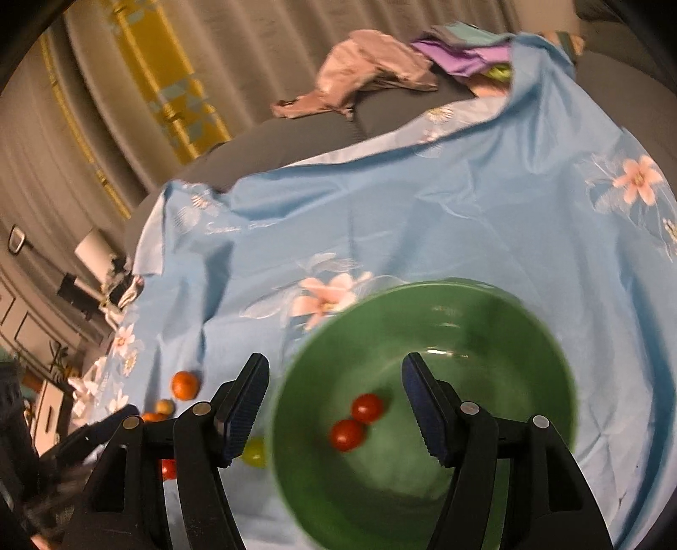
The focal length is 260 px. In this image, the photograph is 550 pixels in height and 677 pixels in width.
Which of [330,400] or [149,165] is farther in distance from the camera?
[149,165]

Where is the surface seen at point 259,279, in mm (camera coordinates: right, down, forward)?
(-128, -18, 414)

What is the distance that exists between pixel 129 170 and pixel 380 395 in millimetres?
1252

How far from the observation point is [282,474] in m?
0.138

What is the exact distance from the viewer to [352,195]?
1.619ft

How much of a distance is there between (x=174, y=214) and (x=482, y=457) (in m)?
0.696

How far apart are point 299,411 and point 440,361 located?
0.434ft

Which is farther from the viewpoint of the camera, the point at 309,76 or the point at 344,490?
the point at 309,76

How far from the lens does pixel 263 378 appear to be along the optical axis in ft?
0.350

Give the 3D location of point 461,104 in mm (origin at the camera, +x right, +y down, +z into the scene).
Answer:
(238, -356, 364)

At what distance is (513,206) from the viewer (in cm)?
32.5

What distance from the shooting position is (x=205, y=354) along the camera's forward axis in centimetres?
34.4

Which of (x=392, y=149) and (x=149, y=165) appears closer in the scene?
(x=392, y=149)

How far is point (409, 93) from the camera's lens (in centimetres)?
41.6

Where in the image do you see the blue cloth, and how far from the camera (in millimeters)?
[466, 212], 347 millimeters

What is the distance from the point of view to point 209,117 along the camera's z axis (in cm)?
75.9

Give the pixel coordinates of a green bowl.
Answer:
(529, 334)

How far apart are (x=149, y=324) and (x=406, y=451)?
1.848 ft

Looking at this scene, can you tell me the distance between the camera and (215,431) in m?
0.066
